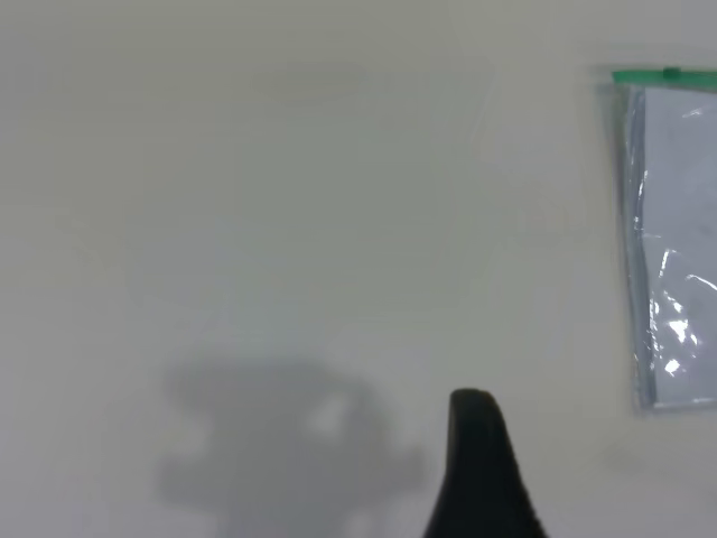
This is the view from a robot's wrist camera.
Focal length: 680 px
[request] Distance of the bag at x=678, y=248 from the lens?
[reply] 478 millimeters
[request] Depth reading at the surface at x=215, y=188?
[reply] 468 millimeters
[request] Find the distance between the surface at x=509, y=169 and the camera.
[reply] 489 millimeters
